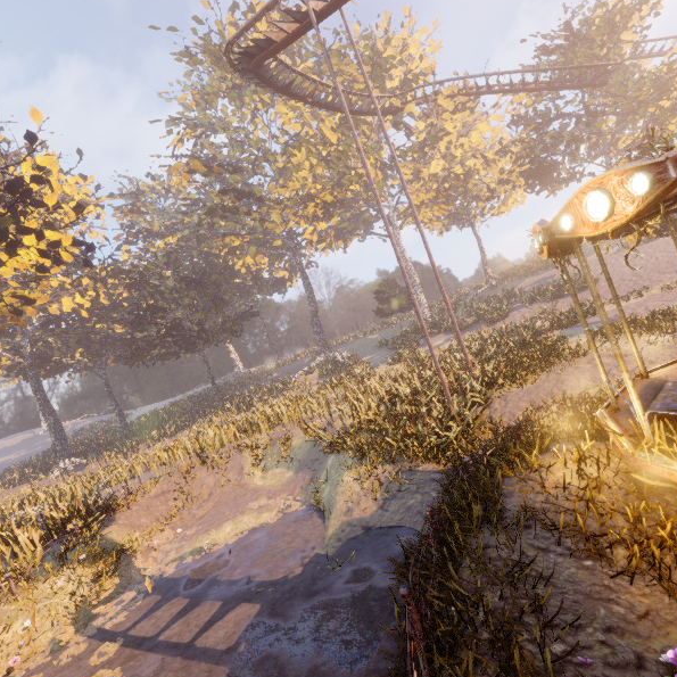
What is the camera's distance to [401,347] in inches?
1282

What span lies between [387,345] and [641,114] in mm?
28807

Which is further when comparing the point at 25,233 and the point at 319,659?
the point at 25,233

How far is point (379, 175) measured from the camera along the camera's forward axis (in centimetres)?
3602

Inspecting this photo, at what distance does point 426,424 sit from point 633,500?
641cm

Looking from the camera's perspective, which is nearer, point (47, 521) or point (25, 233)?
point (47, 521)

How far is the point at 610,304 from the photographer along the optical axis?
21.2 metres

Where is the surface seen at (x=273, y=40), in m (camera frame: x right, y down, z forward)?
(-2.78, -12.86, 15.41)

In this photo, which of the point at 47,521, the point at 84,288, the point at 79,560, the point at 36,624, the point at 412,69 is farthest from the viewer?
the point at 84,288

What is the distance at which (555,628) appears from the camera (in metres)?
4.27

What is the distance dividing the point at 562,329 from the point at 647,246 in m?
17.9

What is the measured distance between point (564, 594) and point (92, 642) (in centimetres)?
1050

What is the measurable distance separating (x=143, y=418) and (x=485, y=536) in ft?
173

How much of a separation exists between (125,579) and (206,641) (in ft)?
18.3

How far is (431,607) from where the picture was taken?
5513mm

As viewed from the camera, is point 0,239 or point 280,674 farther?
point 0,239

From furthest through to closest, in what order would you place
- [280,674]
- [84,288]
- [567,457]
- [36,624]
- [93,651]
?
1. [84,288]
2. [36,624]
3. [93,651]
4. [567,457]
5. [280,674]

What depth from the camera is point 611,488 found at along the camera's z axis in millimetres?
5709

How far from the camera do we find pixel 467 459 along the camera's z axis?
26.8 ft

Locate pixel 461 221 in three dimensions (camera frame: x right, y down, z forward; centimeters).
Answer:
(1491, -1422, 4360)

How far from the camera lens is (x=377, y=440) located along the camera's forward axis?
38.8ft

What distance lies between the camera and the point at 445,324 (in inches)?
1312

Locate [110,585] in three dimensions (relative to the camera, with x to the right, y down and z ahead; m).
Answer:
(-6.74, 7.31, 11.04)
